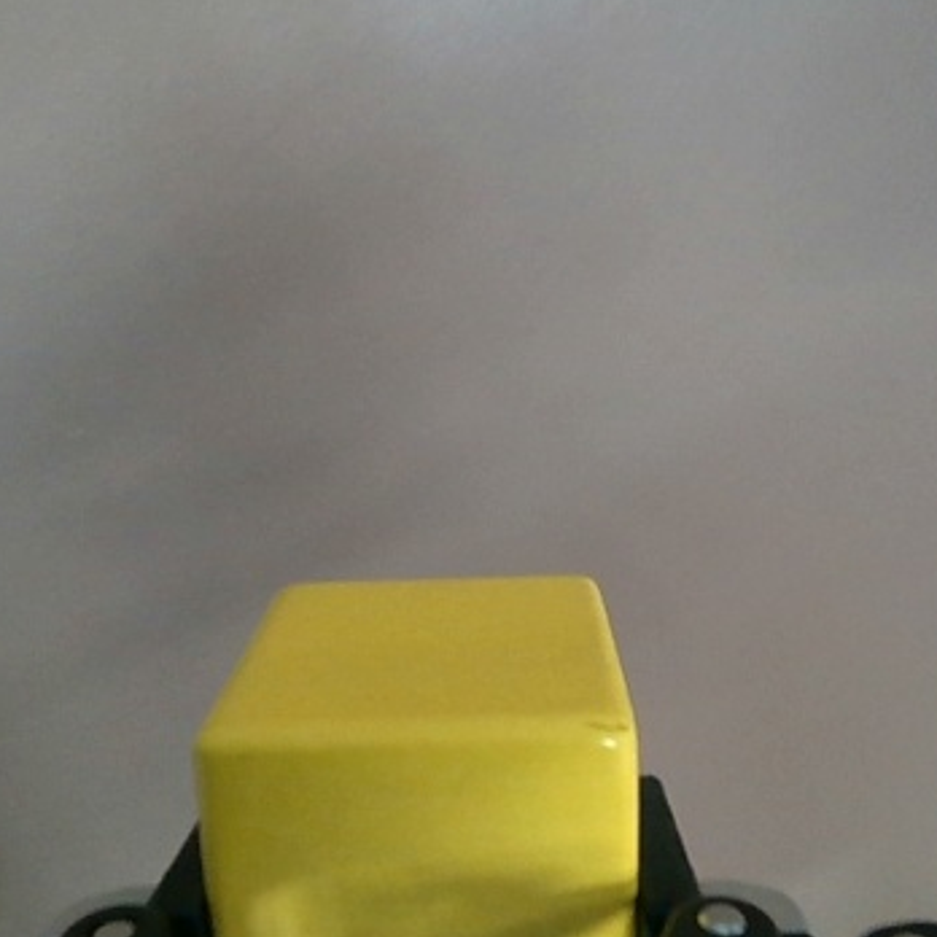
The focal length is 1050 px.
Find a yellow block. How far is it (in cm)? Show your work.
Pixel: (415, 744)
Opposite edges: (204, 835), (634, 830)
Size in pixels = √((634 - 204)² + (835 - 830)²) = 430 px
Real size ≈ 4.9 cm
Depth = focal length × real size / size in pixels = 1050 × 4.9 / 430 = 12.0 cm
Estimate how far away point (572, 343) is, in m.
0.366
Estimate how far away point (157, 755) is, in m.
0.421
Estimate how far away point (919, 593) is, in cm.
41.4
